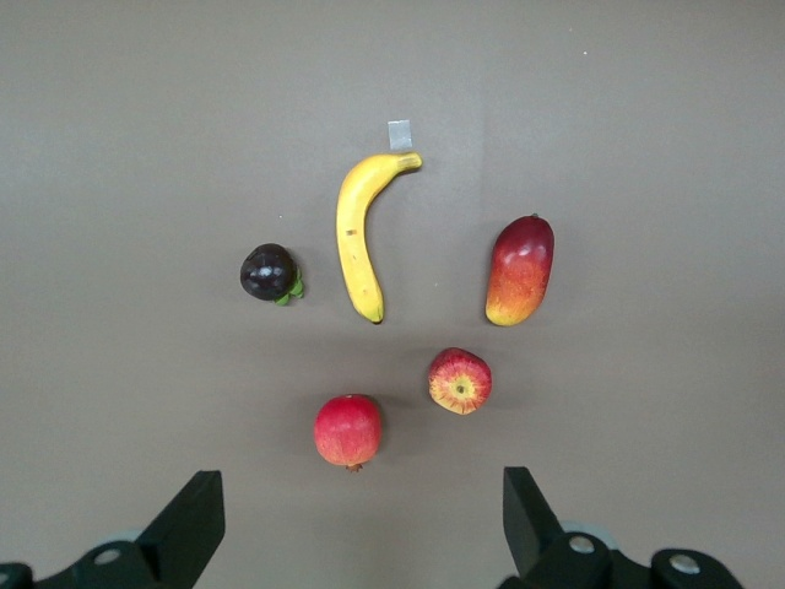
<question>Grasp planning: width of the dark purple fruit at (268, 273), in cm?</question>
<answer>6.1 cm</answer>
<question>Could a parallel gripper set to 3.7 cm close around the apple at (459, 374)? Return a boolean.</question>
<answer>false</answer>
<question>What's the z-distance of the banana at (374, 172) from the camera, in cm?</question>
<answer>49.9 cm</answer>
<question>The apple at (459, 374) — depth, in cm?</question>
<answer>50.9 cm</answer>
